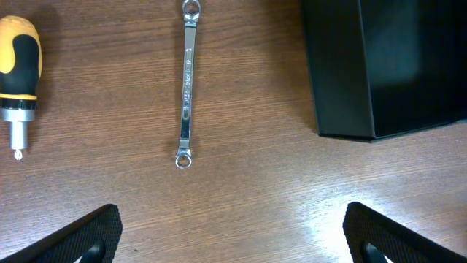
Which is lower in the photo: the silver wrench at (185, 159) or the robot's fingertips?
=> the robot's fingertips
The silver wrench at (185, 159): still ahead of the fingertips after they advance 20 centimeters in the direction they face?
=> no
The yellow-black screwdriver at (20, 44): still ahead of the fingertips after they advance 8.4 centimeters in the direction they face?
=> yes
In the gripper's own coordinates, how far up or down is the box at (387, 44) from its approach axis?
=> up: 4.3 centimeters
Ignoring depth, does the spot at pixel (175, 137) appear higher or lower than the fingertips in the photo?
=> higher
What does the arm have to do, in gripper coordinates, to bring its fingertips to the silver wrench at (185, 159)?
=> left: 5.0 centimeters, down: 6.1 centimeters, forward: 13.6 centimeters
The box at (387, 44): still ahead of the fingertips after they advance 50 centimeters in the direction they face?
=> no
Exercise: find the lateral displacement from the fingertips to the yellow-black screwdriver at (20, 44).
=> left: 17.1 centimeters
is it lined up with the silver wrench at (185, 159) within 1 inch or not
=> no
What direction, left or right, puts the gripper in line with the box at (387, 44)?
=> right
